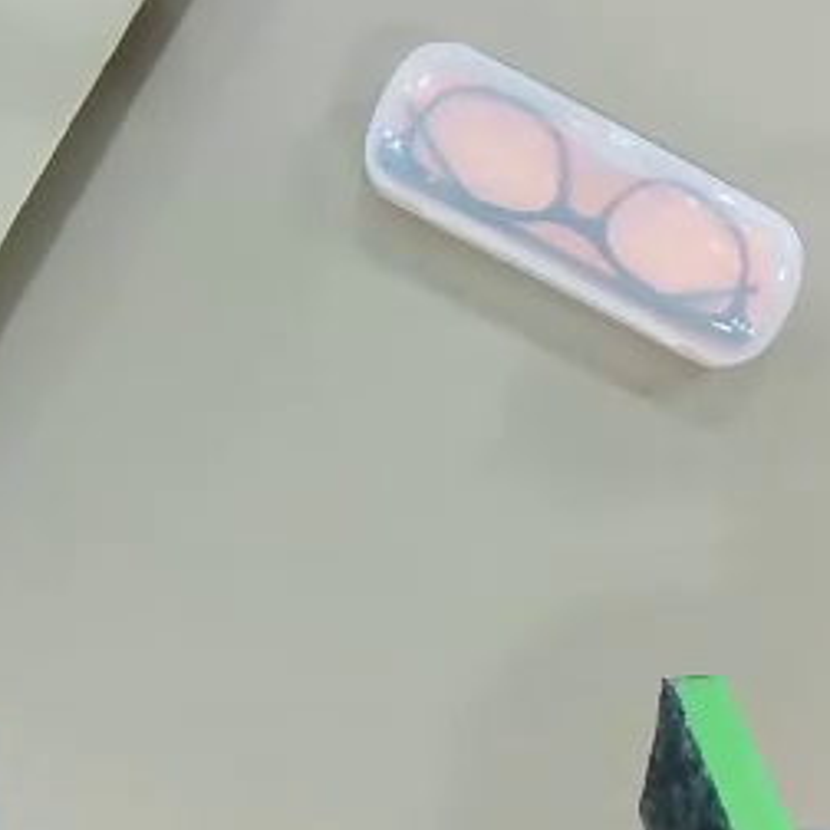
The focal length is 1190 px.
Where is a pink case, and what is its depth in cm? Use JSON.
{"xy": [587, 202], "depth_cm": 42.2}
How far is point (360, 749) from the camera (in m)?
0.406
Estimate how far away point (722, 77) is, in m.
0.435
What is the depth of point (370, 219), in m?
0.423
